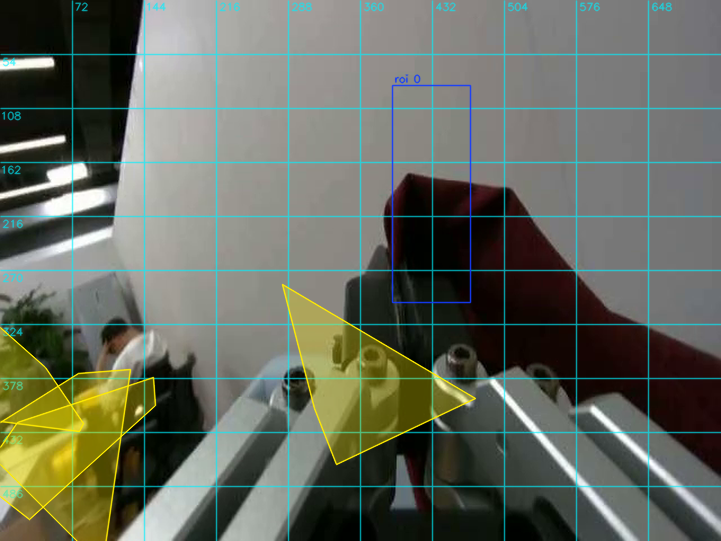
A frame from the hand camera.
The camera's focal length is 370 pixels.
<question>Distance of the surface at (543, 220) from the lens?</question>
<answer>521 millimetres</answer>
